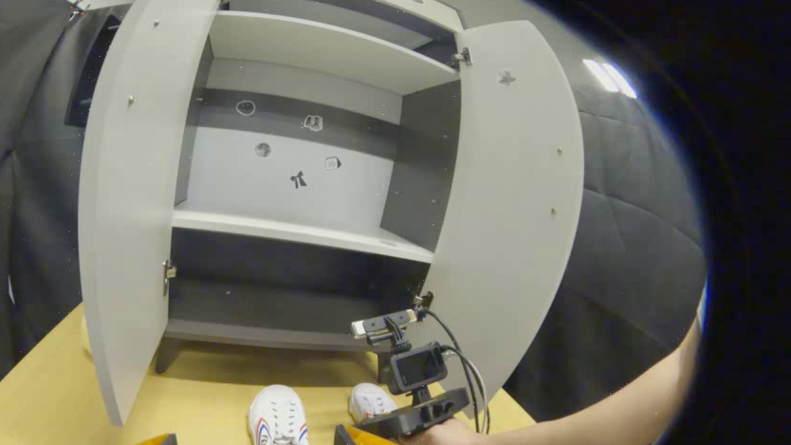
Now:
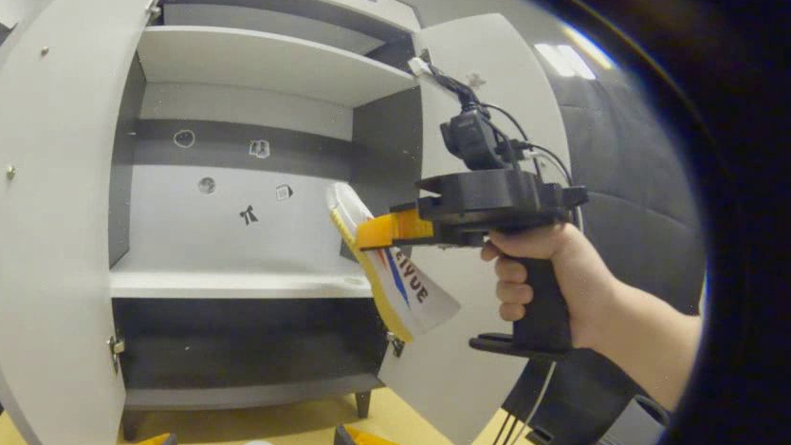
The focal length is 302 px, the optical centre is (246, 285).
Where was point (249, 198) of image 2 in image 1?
[301, 165]
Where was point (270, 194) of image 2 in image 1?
[320, 163]
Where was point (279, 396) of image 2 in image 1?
[305, 341]
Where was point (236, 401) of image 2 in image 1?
[266, 341]
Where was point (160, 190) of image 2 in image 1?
[220, 150]
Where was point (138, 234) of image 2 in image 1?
[197, 186]
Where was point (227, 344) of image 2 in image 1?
[264, 295]
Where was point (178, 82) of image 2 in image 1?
[243, 59]
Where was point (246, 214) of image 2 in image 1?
[296, 179]
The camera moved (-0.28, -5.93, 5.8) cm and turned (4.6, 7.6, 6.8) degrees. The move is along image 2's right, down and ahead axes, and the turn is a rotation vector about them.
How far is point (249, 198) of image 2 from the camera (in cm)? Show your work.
In image 1: (301, 165)
Lens distortion: too large to triangulate
Estimated depth ≈ 59.3 cm
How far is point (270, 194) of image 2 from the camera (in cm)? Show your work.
In image 1: (320, 163)
Lens distortion: too large to triangulate
Estimated depth ≈ 59.7 cm
